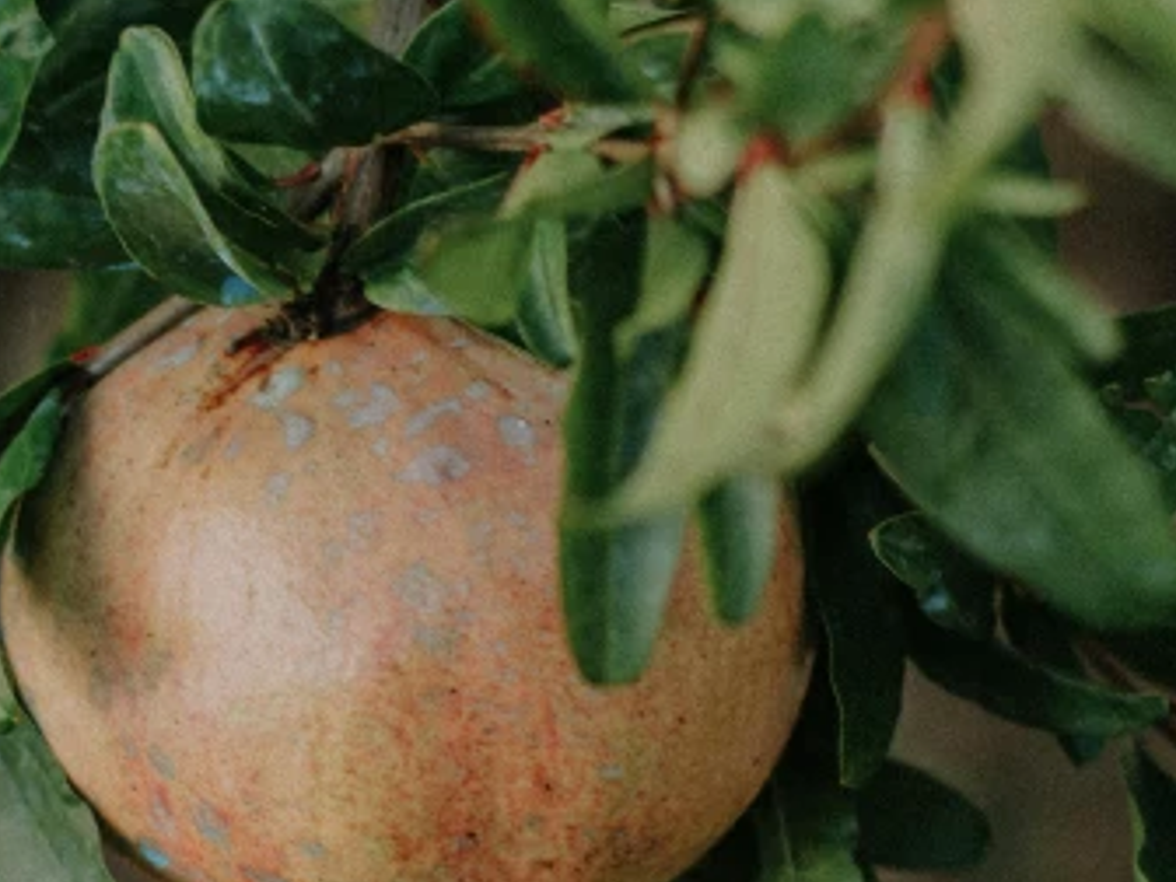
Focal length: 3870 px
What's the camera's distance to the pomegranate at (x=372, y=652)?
Roughly 424 mm.

